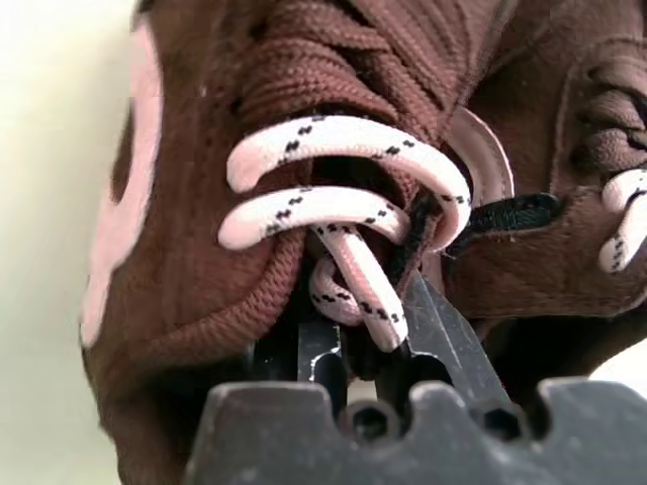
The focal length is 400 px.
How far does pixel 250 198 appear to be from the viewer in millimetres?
56

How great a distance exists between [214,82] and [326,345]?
0.149ft

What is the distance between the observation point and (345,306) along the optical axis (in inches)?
2.55

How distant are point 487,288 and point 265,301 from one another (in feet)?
0.203

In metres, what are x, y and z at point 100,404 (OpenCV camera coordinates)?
(-0.038, 0.028, 0.068)

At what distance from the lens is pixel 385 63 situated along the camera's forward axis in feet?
0.190

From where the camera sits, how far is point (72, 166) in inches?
4.15

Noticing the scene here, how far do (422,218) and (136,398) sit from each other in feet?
0.178

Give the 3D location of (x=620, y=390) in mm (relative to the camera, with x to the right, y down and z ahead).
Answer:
(39, 19, 52)

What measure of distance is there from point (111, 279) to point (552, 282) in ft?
0.312

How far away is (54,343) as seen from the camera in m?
0.115

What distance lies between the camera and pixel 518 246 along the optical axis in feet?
0.302

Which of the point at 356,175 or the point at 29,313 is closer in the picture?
the point at 356,175

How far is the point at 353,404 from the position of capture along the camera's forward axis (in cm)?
5.3

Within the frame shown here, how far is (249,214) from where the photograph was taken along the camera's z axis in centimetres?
5.4

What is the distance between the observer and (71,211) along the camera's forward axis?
108 mm

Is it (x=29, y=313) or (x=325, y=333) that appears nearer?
(x=325, y=333)

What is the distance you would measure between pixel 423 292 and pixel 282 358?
0.028m

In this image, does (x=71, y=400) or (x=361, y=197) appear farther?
(x=71, y=400)

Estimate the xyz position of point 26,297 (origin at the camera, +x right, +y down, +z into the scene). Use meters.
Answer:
(-0.081, 0.015, 0.110)

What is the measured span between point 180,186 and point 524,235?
75 mm
